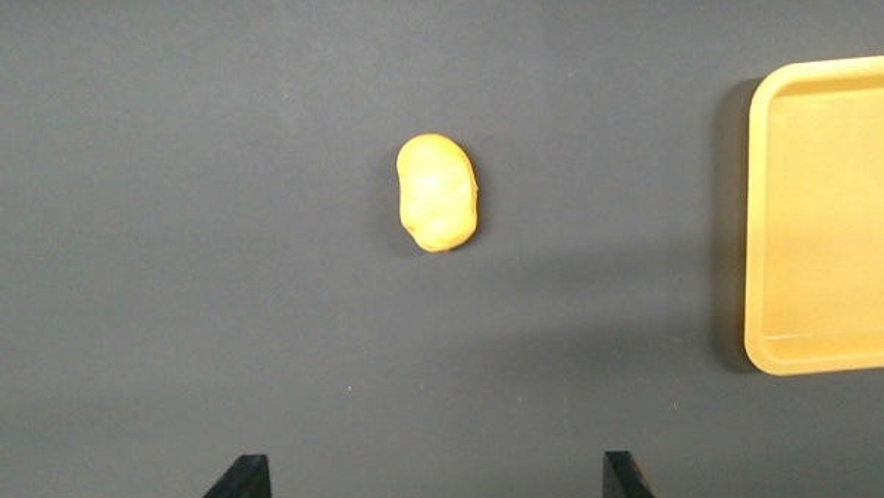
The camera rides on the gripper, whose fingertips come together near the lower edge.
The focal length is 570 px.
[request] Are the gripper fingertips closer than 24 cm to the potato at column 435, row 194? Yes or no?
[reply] no
